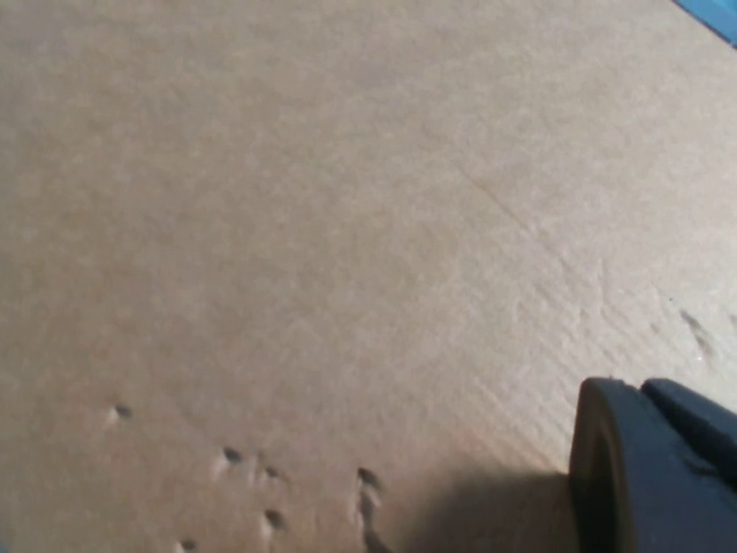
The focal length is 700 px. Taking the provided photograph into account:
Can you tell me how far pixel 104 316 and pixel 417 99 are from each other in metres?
0.099

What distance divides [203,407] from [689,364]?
107 mm

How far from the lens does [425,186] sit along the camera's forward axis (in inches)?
6.34

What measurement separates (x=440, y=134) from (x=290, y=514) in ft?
0.337

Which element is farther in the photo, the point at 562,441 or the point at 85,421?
the point at 562,441

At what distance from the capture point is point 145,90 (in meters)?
0.148

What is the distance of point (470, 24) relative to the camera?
208 mm

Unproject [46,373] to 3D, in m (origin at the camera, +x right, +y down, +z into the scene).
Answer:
(-0.048, 0.014, 0.108)

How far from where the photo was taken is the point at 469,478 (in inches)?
4.78

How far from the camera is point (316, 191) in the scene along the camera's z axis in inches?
5.84

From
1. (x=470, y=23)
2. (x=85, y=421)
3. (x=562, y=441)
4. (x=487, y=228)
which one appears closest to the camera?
(x=85, y=421)

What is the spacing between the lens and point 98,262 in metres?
0.122

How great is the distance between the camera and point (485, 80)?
194 mm

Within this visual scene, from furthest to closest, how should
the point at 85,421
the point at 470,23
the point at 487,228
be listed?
the point at 470,23 > the point at 487,228 > the point at 85,421

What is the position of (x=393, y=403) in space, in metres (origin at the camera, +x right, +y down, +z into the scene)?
(0.006, 0.021, 0.125)

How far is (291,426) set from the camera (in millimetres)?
116

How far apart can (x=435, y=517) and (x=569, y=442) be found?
3.3 cm

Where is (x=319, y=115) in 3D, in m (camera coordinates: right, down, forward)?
(-0.010, -0.039, 0.163)

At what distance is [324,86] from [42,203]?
73mm

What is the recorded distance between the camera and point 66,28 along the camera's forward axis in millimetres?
151

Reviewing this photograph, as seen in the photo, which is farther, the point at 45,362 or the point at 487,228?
the point at 487,228

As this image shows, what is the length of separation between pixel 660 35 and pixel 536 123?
9.0 cm

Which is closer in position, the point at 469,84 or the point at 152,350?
the point at 152,350
